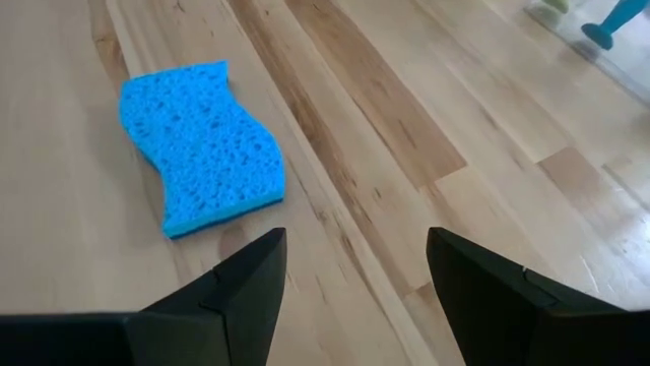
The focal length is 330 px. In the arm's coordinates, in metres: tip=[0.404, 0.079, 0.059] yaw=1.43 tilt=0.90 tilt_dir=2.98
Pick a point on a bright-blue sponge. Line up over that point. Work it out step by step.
Bright-blue sponge: at (210, 148)
Where the gripper would land: (347, 288)
Gap right in the picture ≈ -0.076 m
Gap up in the picture ≈ 0.069 m
Picture right, in the arm's axes = (cos(yaw), sin(yaw)) = (cos(1.43), sin(1.43)) = (0.140, 0.990)
Picture up, in the arm's axes = (-sin(yaw), cos(yaw)) = (-0.990, 0.140)
Move = gap right × picture right + gap up × picture up = -0.076 × (0.140, 0.990) + 0.069 × (-0.990, 0.140) = (-0.079, -0.066) m
New position = tip + move = (0.404, 0.079) + (-0.079, -0.066) = (0.325, 0.013) m
Length of the move = √((-0.079)² + (-0.066)²) = 0.103 m
Lined up before moving (within 0.02 m)? 0.103 ≥ 0.02, so no
